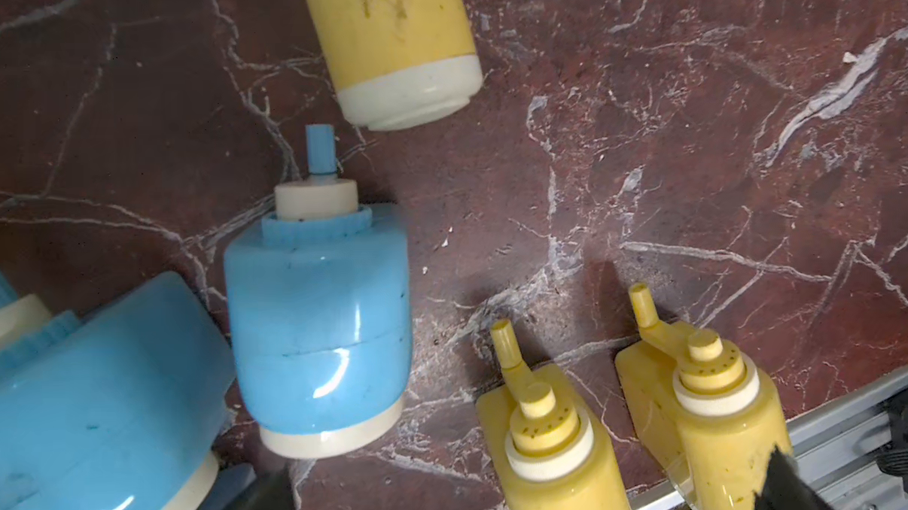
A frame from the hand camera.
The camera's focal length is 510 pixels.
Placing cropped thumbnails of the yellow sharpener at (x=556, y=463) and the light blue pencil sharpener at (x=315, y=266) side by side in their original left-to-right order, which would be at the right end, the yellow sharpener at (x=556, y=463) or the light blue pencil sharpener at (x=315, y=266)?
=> the yellow sharpener
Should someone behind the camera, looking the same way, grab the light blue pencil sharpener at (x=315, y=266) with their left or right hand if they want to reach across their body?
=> right
